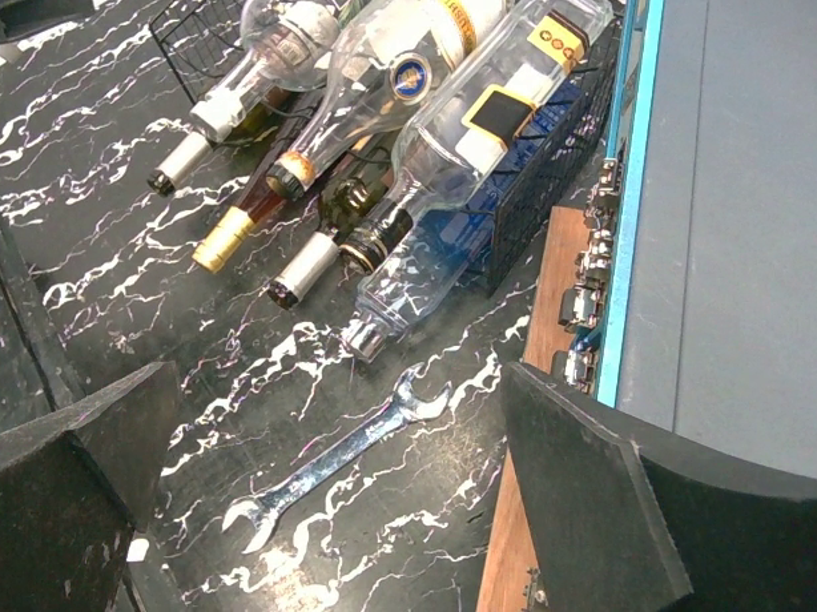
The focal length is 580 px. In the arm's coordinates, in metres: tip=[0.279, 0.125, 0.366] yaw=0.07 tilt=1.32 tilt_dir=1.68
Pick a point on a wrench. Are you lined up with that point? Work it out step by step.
Wrench: at (405, 411)
Where the gripper would land if lowered straight down: (403, 506)
Gap right in the image ≈ 0.005 m
Gap up in the image ≈ 0.077 m
Image right, in the arm's axes = (cos(yaw), sin(yaw)) = (cos(0.07), sin(0.07)) = (0.998, 0.070)
Image up, in the arm's axes = (-sin(yaw), cos(yaw)) = (-0.070, 0.998)
Move = gap right × image right + gap up × image up = 0.005 × (0.998, 0.070) + 0.077 × (-0.070, 0.998) = (0.000, 0.077) m
Target = tip + move = (0.279, 0.125) + (0.000, 0.077) = (0.279, 0.202) m
Distance to move = √(0.000² + 0.077²) = 0.077 m
Lined up (within 0.02 m)? 0.077 ≥ 0.02, so no
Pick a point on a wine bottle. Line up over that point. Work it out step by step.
Wine bottle: at (455, 140)
Where the gripper would land if lowered straight down: (403, 506)
Gap right in the image ≈ 0.056 m
Gap up in the image ≈ 0.213 m
Image right, in the arm's axes = (cos(yaw), sin(yaw)) = (cos(0.07), sin(0.07)) = (0.998, 0.070)
Image up, in the arm's axes = (-sin(yaw), cos(yaw)) = (-0.070, 0.998)
Move = gap right × image right + gap up × image up = 0.056 × (0.998, 0.070) + 0.213 × (-0.070, 0.998) = (0.041, 0.216) m
Target = tip + move = (0.279, 0.125) + (0.041, 0.216) = (0.320, 0.341) m
Distance to move = √(0.041² + 0.216²) = 0.220 m
Lined up before moving (within 0.02 m)? 0.220 ≥ 0.02, so no
